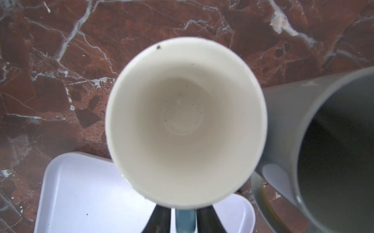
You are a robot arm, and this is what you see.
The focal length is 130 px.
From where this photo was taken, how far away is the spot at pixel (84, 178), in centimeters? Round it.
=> Looks like 17 centimeters.
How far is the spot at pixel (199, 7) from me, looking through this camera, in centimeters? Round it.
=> That's 16 centimeters.
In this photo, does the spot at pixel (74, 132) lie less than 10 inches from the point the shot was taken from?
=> yes
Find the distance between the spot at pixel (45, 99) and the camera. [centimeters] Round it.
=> It's 16 centimeters away.
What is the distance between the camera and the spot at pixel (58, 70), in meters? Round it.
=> Close to 0.16 meters.
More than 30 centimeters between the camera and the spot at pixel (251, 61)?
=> no
